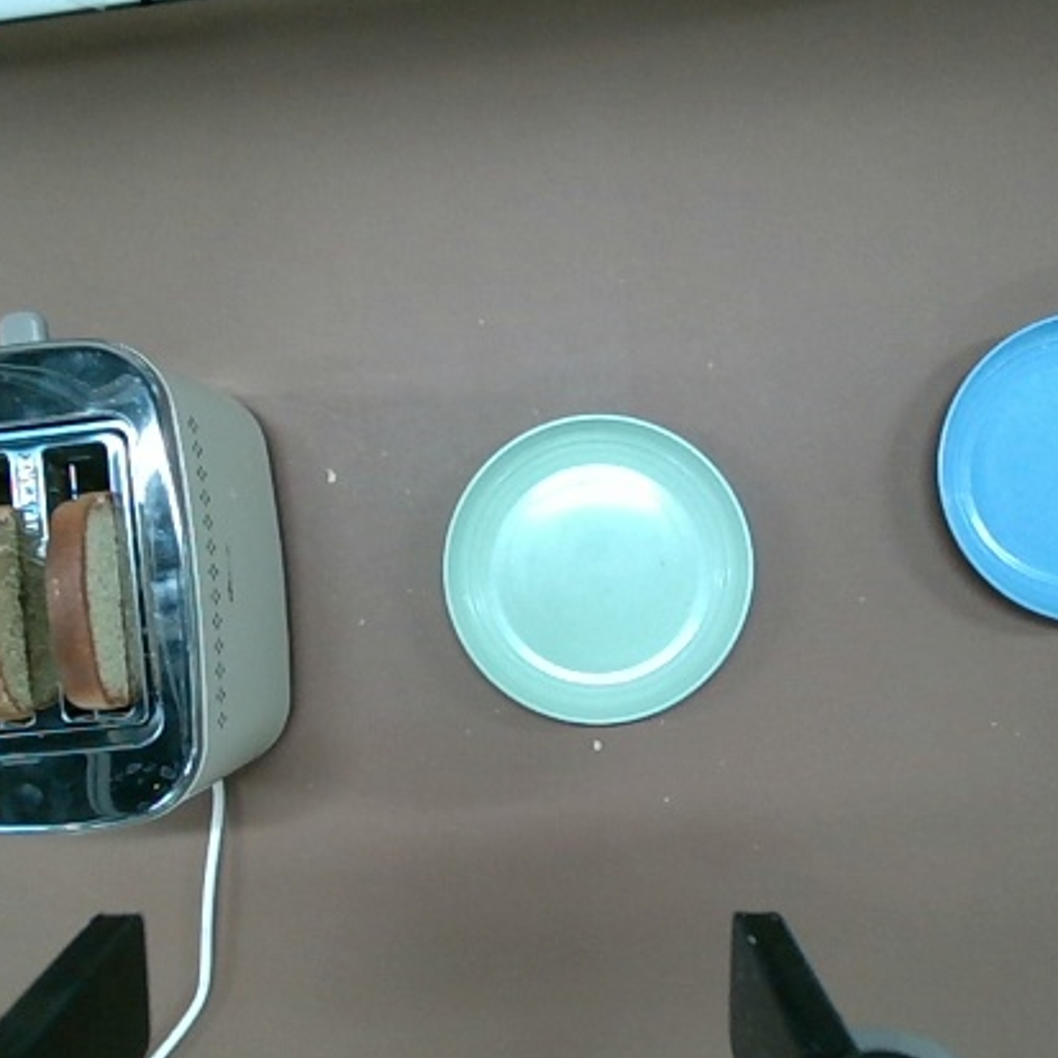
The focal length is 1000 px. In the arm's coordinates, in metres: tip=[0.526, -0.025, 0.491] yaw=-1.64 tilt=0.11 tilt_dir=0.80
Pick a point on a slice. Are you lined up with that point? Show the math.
Slice: at (83, 536)
Where the gripper would land: (553, 639)
Gap right in the picture ≈ -0.210 m
Gap up in the picture ≈ 0.072 m
Picture right, in the arm's axes = (cos(yaw), sin(yaw)) = (cos(-1.64), sin(-1.64)) = (-0.069, -0.998)
Picture up, in the arm's axes = (-sin(yaw), cos(yaw)) = (0.998, -0.069)
Move = gap right × picture right + gap up × picture up = -0.210 × (-0.069, -0.998) + 0.072 × (0.998, -0.069) = (0.086, 0.205) m
New position = tip + move = (0.526, -0.025) + (0.086, 0.205) = (0.612, 0.180) m
Length of the move = √(0.086² + 0.205²) = 0.222 m
Lined up (within 0.02 m)? 0.222 ≥ 0.02, so no
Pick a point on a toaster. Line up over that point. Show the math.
Toaster: at (32, 421)
Where the gripper would land: (553, 639)
Gap right in the picture ≈ -0.252 m
Gap up in the picture ≈ 0.130 m
Picture right, in the arm's axes = (cos(yaw), sin(yaw)) = (cos(-1.64), sin(-1.64)) = (-0.069, -0.998)
Picture up, in the arm's axes = (-sin(yaw), cos(yaw)) = (0.998, -0.069)
Move = gap right × picture right + gap up × picture up = -0.252 × (-0.069, -0.998) + 0.130 × (0.998, -0.069) = (0.147, 0.243) m
New position = tip + move = (0.526, -0.025) + (0.147, 0.243) = (0.673, 0.218) m
Length of the move = √(0.147² + 0.243²) = 0.284 m
Already lined up (within 0.02 m)? 0.284 ≥ 0.02, so no
